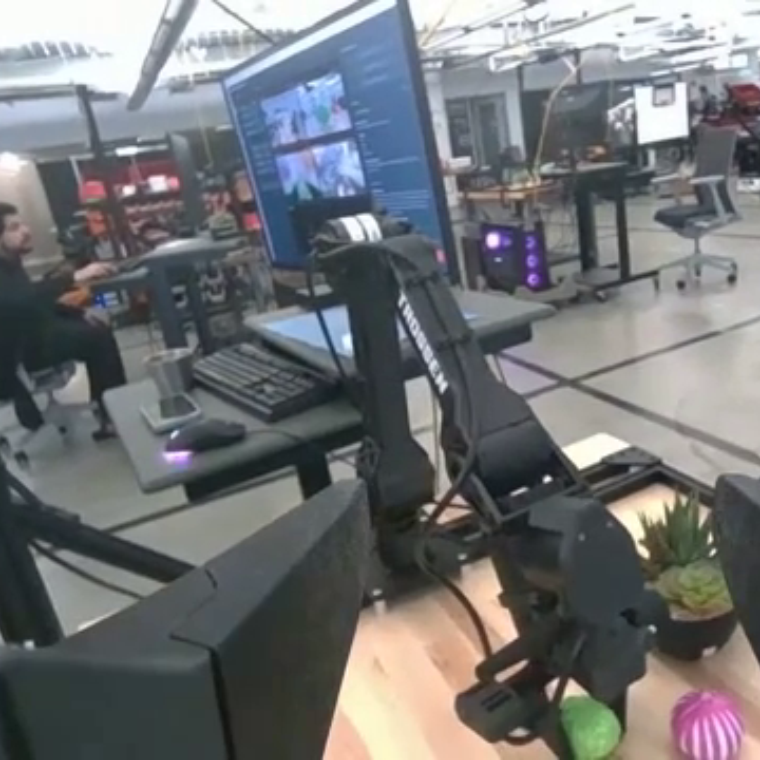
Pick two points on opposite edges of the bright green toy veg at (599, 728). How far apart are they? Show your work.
Physical size ≈ 4.4 cm
Edges: (564, 728), (619, 728)
Size in pixels = 619 − 564 = 55 px
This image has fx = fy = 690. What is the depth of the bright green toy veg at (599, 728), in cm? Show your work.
Distance = focal length × physical size / size in pixels = 690 × 4.4 / 55 = 55.2 cm
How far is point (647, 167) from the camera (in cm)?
548.9
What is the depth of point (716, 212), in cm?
525.9
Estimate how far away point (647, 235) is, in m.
6.06
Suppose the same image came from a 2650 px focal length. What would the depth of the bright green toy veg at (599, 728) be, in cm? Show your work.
Distance = focal length × physical size / size in pixels = 2650 × 4.4 / 55 = 212.0 cm
